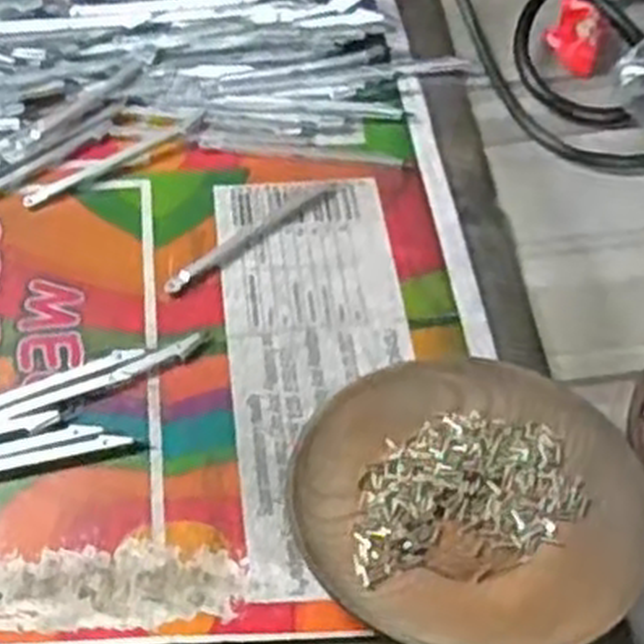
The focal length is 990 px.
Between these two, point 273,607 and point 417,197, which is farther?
point 417,197

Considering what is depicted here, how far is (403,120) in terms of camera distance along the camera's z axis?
485 millimetres

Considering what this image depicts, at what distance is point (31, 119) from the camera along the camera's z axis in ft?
1.509

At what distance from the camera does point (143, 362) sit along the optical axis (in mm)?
378

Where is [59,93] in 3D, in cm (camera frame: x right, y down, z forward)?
(-12.3, -10.5, 47.0)

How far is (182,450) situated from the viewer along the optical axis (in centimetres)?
35.4

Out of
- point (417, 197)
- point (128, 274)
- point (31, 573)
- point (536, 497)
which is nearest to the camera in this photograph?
point (31, 573)

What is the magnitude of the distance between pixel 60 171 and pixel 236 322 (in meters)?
0.116

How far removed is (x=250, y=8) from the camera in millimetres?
496

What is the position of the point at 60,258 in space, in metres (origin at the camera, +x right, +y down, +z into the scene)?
(-0.110, -0.027, 0.416)

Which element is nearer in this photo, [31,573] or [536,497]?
[31,573]

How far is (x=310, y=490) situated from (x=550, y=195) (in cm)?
19.9

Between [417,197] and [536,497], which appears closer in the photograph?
[536,497]

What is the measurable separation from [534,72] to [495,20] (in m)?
0.038

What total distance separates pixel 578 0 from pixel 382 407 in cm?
27.5

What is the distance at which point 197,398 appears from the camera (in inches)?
14.65

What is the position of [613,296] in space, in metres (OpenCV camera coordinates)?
(0.115, -0.008, 0.426)

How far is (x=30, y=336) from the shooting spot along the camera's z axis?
15.12 inches

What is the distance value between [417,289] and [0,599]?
20.8 centimetres

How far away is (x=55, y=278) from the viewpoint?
0.408 metres

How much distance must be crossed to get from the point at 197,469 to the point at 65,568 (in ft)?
0.198

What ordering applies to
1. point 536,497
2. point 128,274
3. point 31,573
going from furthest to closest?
point 128,274, point 536,497, point 31,573

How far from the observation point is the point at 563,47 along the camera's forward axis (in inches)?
20.57
